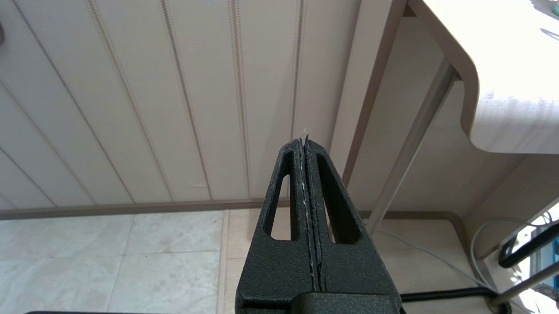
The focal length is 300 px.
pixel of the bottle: Not in the image
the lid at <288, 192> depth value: No lid in this image
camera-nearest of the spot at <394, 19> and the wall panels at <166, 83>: The spot at <394, 19>
